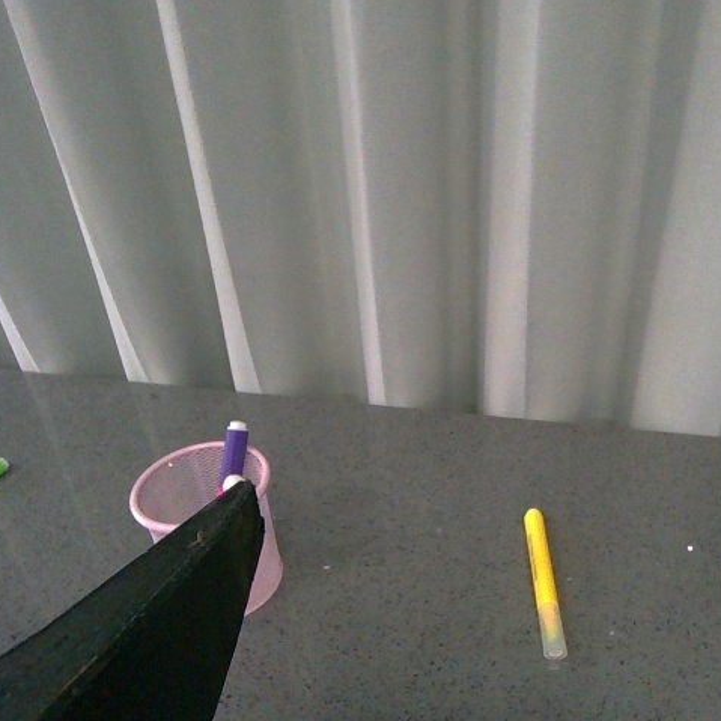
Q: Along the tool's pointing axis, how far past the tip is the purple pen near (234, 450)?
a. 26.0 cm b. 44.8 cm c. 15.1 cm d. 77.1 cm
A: a
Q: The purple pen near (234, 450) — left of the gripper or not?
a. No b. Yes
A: b
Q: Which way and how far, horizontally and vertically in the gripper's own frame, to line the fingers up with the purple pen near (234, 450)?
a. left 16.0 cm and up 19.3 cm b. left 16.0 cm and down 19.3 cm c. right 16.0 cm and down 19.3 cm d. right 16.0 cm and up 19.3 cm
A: b
